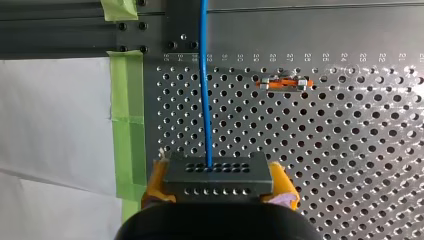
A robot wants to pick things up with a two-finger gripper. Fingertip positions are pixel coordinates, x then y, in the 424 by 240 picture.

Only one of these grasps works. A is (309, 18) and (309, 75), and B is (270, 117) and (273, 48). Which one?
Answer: B

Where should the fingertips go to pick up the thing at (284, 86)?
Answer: [[282, 103], [284, 63]]

